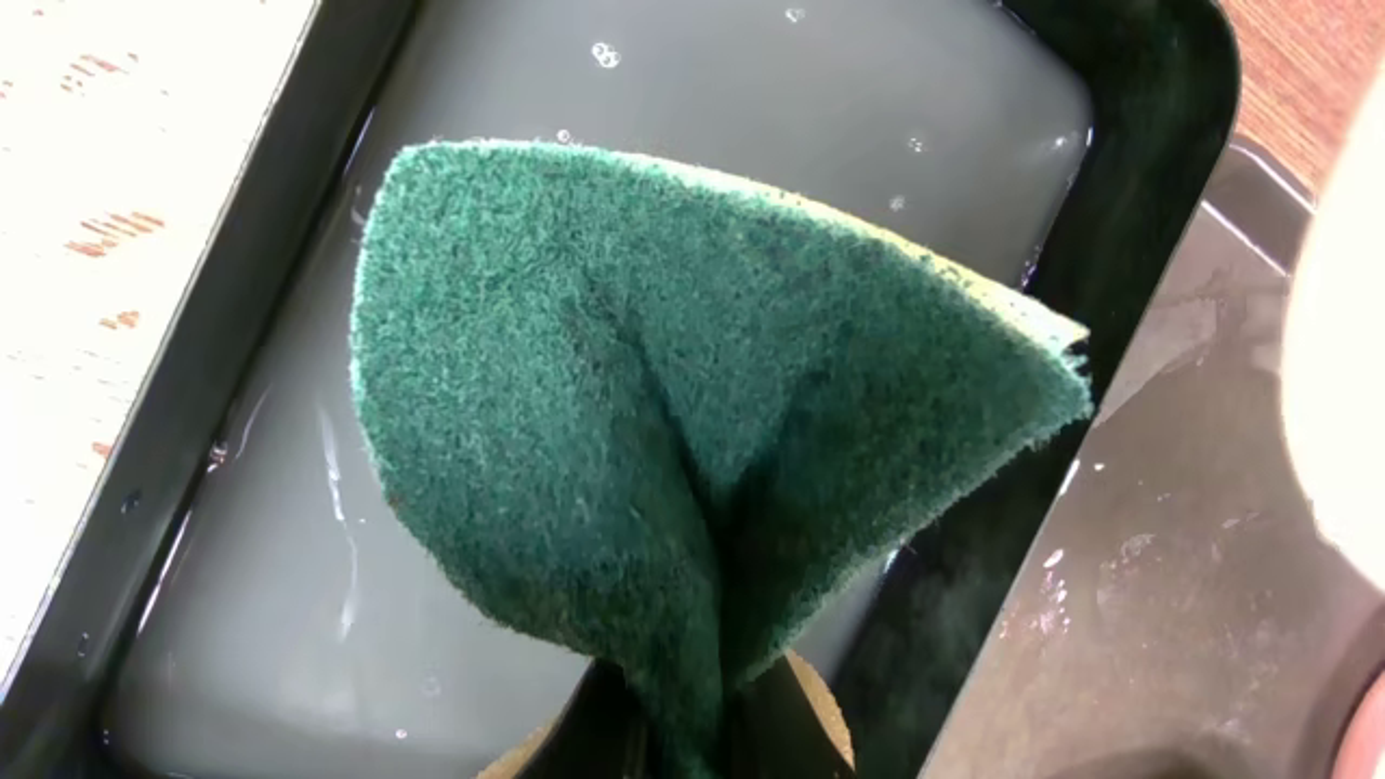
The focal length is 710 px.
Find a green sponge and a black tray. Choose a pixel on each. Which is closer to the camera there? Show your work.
Green sponge: pixel (689, 386), depth ~ 7.9 cm
Black tray: pixel (1148, 50), depth ~ 18.1 cm
Depths: 7.9 < 18.1
Answer: green sponge
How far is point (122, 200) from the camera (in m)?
0.138
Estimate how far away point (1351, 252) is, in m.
0.252
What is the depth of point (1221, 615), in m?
0.268
